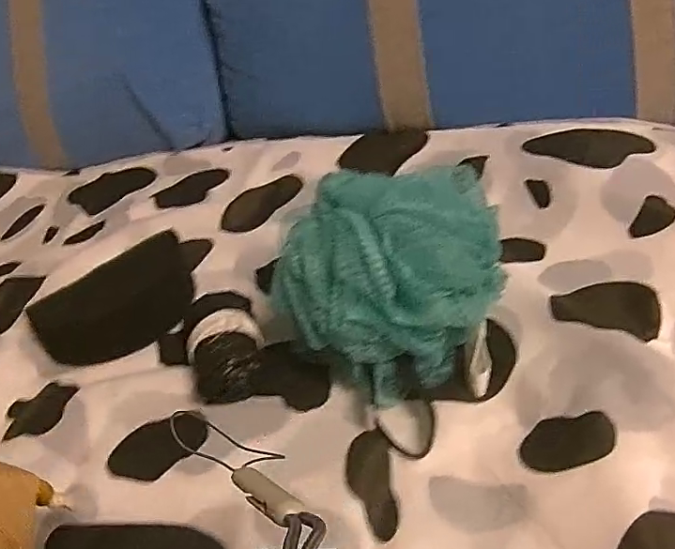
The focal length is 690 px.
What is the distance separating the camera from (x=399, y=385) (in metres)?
0.383

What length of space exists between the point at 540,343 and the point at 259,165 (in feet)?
1.113

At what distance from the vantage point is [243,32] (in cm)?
64.5

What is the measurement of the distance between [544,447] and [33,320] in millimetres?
353

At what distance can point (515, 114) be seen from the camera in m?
0.591

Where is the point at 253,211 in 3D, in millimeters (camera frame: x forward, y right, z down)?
(585, -69, -53)

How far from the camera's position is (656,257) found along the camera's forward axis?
0.421m

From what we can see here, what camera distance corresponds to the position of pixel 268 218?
0.578 m

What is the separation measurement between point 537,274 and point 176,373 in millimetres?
242

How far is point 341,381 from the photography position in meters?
0.401

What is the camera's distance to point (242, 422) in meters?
0.392

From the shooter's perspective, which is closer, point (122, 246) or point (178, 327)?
point (178, 327)

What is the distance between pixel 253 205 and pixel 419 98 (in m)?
0.174

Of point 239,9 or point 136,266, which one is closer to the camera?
point 136,266

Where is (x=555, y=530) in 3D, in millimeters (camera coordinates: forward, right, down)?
(288, 98, 110)

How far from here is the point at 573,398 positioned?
341 mm

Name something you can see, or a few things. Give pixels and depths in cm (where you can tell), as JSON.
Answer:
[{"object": "black case", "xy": [112, 297], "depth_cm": 46.4}, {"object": "small white tag", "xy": [274, 495]}, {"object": "teal yarn ball", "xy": [396, 285], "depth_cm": 35.6}]

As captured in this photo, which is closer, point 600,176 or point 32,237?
point 600,176
